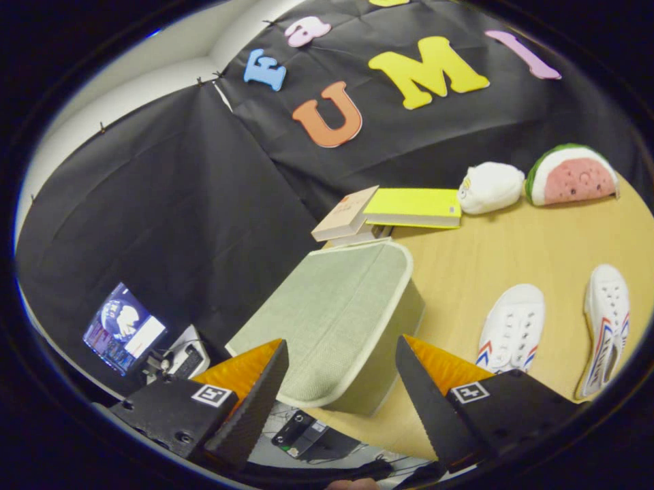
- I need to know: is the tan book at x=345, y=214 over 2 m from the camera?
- No.
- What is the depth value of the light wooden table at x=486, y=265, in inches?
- About 13.2 in from the camera.
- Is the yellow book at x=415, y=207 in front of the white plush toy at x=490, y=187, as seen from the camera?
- No.
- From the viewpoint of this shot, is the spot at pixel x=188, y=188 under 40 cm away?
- No.
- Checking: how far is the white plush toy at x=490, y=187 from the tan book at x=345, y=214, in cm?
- Straight line: 41.7 cm.
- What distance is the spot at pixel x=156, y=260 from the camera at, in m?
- 0.785 m from the camera.
